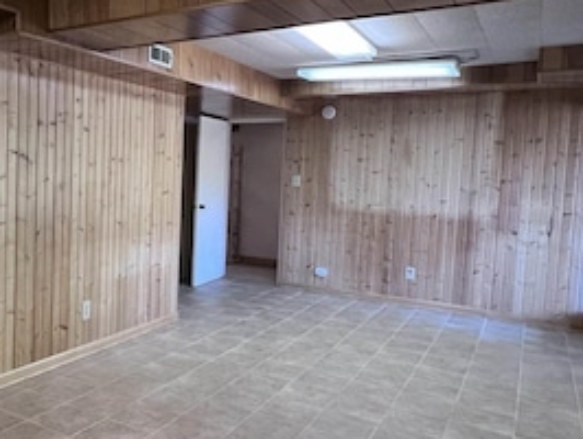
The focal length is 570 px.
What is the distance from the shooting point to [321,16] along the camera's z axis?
279 centimetres

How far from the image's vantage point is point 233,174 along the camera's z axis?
29.2 feet

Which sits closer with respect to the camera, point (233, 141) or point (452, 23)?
point (452, 23)

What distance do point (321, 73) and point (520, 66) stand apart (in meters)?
1.65

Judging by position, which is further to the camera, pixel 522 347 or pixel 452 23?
pixel 522 347

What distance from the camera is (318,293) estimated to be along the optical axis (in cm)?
703

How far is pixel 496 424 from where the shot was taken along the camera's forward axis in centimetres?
371

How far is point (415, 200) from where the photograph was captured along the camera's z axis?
267 inches

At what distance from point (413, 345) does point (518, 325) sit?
153 cm

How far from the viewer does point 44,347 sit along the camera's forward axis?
365 centimetres

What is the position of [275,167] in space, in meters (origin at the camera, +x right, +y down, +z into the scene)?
(-0.35, -0.79, 8.79)

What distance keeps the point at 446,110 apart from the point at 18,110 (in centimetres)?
464

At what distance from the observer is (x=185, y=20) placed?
8.99 ft

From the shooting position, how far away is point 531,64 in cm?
549

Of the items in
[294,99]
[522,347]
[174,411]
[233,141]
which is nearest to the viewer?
[174,411]

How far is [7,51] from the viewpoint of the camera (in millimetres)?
3097

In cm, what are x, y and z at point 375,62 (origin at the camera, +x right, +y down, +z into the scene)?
(61, -130, 499)

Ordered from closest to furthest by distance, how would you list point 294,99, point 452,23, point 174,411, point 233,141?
point 174,411 → point 452,23 → point 294,99 → point 233,141

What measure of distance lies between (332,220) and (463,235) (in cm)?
135

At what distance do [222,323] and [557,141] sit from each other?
11.9 ft

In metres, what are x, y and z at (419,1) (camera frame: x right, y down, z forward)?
(0.48, -0.91, 2.57)

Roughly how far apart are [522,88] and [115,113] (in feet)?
12.9
